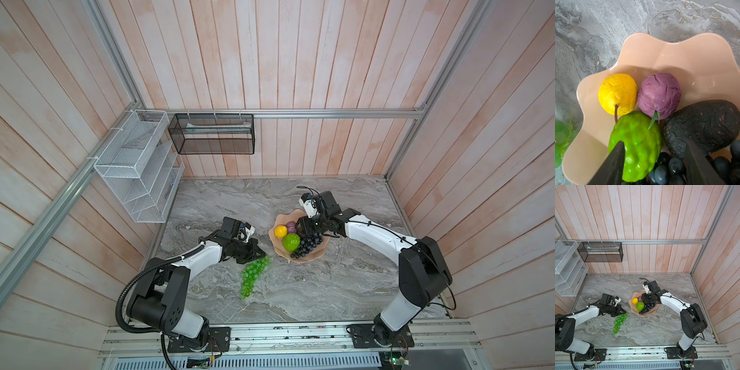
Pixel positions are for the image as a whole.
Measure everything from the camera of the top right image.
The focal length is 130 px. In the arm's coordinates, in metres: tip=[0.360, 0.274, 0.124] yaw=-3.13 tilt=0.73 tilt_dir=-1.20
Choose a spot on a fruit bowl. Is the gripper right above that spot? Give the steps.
Fruit bowl: pixel (696, 58)
Where the gripper would land: (666, 132)
Gap right in the picture ≈ 0.039 m
Gap up in the picture ≈ 0.081 m
Picture right, in the arm's axes = (cos(yaw), sin(yaw)) = (cos(-3.13), sin(-3.13)) = (-1.000, -0.012)
Picture up, in the arm's axes = (-sin(yaw), cos(yaw)) = (0.012, -1.000)
Move = gap right · picture right + gap up · picture up = 0.039 · (-1.000, -0.012) + 0.081 · (0.012, -1.000) = (-0.038, -0.081) m
Goal = tip + move = (0.360, 0.274) + (-0.038, -0.081) = (0.322, 0.193) m
Distance to move = √((-0.038)² + (-0.081)²) = 0.089 m
Lined up (within 0.02 m)? 0.089 ≥ 0.02, so no
